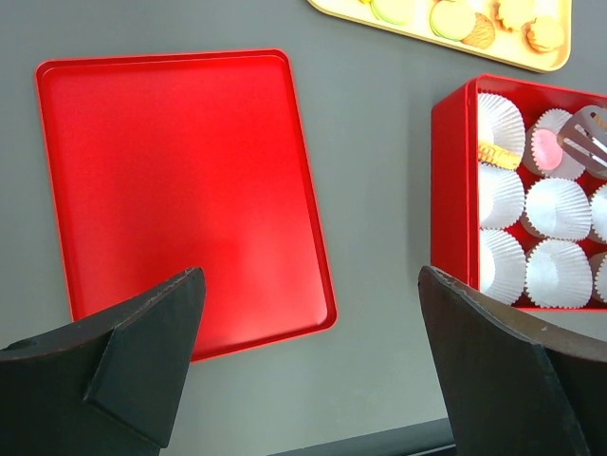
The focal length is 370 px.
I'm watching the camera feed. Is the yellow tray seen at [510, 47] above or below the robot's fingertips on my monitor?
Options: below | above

above

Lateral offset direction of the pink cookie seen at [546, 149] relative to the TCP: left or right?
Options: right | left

right

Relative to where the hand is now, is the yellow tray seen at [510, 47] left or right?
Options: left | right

right

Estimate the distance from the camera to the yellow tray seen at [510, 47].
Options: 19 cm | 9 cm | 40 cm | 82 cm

40 cm

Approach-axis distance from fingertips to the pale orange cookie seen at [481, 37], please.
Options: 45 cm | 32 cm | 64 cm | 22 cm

32 cm

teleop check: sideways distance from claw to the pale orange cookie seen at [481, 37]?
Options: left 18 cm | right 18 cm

right 18 cm

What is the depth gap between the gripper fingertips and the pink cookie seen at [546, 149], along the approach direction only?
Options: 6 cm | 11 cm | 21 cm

21 cm

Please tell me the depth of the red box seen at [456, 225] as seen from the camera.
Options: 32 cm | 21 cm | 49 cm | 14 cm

32 cm

